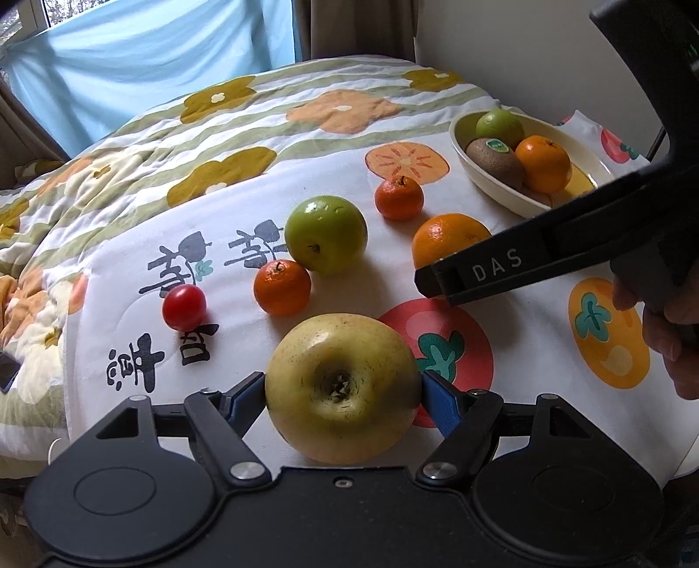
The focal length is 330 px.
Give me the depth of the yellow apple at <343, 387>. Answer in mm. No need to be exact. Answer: 121 millimeters
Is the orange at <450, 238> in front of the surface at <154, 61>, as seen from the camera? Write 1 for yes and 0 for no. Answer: 1
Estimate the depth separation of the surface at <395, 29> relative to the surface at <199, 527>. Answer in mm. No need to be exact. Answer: 1024 millimeters
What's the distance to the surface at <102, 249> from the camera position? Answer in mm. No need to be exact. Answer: 269 millimeters
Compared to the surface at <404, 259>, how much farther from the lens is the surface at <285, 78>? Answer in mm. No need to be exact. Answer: 656 millimeters
